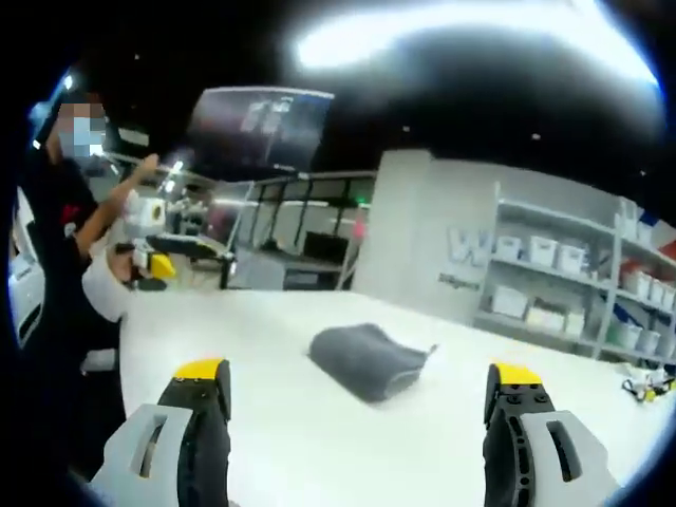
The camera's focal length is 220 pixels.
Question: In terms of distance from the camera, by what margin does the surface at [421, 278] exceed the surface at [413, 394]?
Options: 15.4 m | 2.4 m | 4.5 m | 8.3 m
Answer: 2.4 m

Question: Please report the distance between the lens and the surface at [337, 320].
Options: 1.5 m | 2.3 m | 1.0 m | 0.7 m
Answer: 0.7 m

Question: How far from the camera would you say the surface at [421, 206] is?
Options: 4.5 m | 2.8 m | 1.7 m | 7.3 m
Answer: 2.8 m

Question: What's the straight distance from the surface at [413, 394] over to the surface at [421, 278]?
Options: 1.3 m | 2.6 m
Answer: 2.6 m

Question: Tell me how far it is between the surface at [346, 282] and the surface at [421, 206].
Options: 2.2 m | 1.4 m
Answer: 1.4 m

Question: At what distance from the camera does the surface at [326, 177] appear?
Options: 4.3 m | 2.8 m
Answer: 4.3 m

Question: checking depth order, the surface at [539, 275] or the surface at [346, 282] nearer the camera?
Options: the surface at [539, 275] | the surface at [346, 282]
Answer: the surface at [539, 275]

